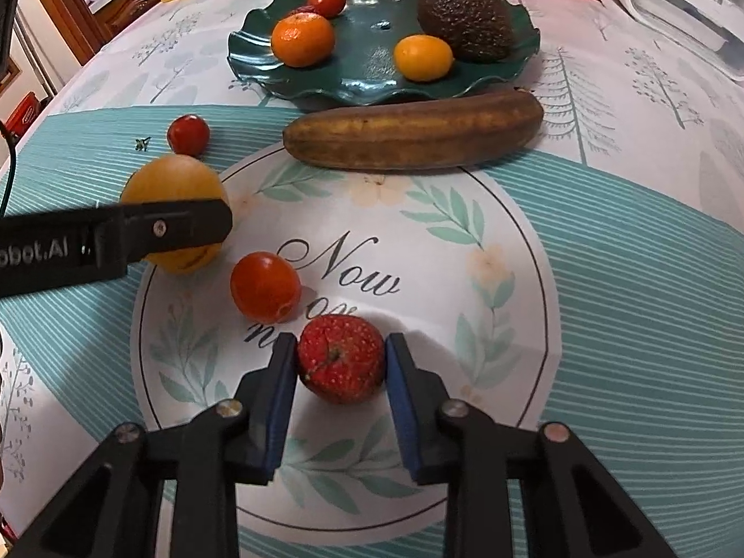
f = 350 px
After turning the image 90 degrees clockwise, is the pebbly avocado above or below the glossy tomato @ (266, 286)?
below
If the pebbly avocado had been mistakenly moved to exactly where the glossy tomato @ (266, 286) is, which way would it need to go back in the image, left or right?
right
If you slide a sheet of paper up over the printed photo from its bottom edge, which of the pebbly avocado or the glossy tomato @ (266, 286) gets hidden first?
the glossy tomato
